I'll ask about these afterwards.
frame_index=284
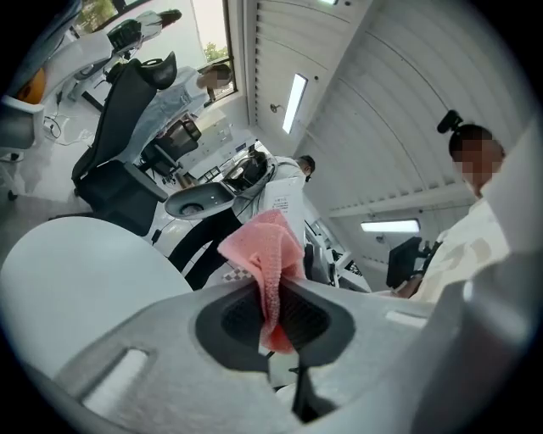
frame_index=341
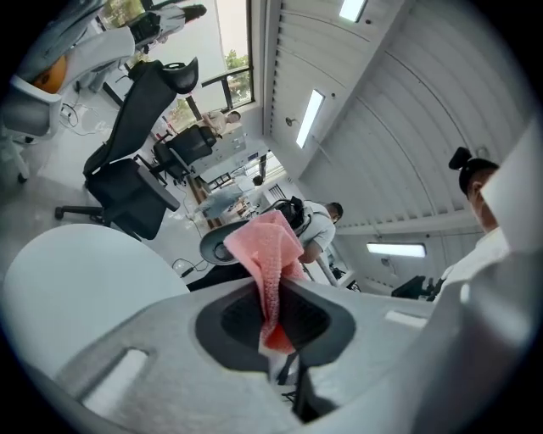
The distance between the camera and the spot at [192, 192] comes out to 275.4 centimeters.
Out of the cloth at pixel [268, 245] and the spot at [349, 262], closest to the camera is the cloth at pixel [268, 245].
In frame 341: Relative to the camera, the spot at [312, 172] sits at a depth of 302.9 centimeters.
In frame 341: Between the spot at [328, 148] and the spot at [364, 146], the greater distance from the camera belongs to the spot at [328, 148].
